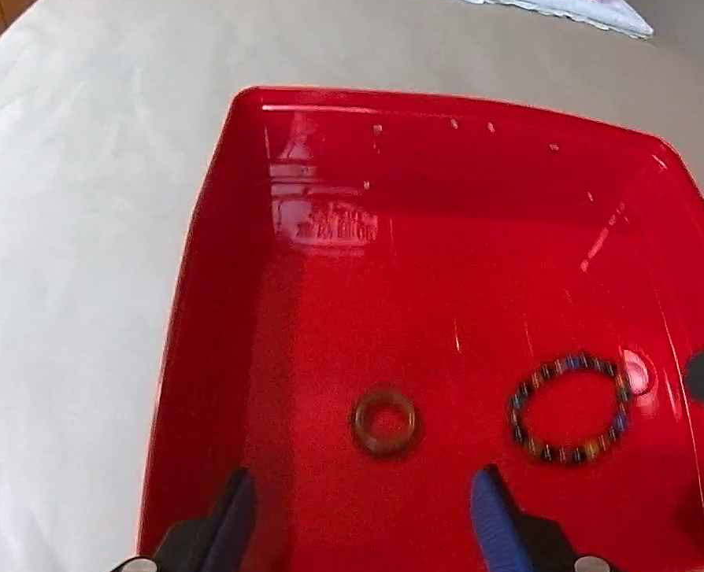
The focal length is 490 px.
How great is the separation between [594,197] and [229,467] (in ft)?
0.857

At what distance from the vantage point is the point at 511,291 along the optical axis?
0.246 metres

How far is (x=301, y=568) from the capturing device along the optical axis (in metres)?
0.165

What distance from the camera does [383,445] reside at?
0.191m

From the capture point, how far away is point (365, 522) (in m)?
0.177

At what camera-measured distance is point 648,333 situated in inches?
9.31

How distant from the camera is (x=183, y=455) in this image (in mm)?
148

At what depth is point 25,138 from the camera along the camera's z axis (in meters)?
0.312

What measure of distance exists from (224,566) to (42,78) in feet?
1.557

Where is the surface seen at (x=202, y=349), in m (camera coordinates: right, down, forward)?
(-0.056, 0.023, 0.175)

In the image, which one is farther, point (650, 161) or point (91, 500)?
point (650, 161)

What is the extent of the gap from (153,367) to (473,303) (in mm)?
160

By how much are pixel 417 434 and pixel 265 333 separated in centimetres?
8.4

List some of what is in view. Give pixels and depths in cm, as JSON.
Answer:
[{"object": "red tray", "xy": [447, 111], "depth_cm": 24.1}, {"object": "folded white cloth", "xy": [530, 1], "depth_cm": 49.6}]

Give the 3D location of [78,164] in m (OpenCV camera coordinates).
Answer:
(-0.188, -0.089, 0.289)

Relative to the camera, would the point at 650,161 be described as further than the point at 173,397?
Yes

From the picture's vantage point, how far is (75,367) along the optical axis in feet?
0.679

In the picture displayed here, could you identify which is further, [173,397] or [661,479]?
[661,479]
